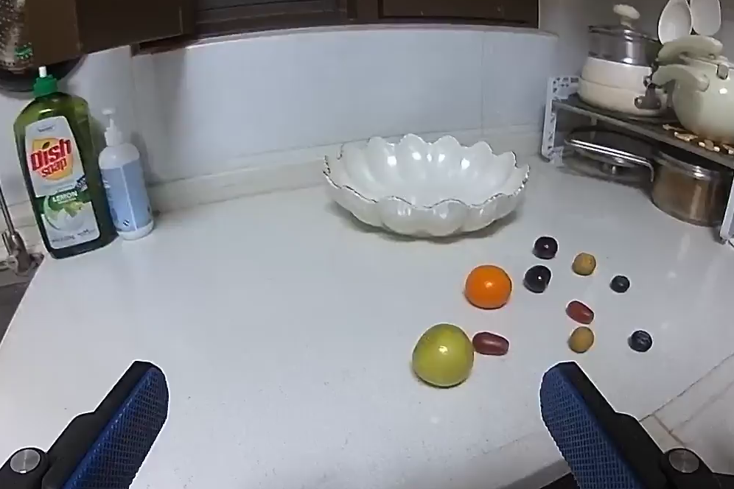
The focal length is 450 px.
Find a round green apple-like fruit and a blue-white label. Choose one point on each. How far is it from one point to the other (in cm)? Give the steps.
Round green apple-like fruit: at (442, 355), depth ≈ 32.4 cm
Blue-white label: at (123, 183), depth ≈ 55.6 cm
Gap across the image ≈ 41.0 cm
Depth gap = 55.6 − 32.4 = 23.2 cm
Straight-line distance = √(gap across the image² + depth gap²) = √(41.0² + 23.2²) = 47.1 cm
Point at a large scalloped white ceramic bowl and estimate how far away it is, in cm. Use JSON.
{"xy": [414, 185], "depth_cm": 70.0}
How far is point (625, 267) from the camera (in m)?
0.48
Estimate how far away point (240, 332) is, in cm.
41.2
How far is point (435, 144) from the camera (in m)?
0.73
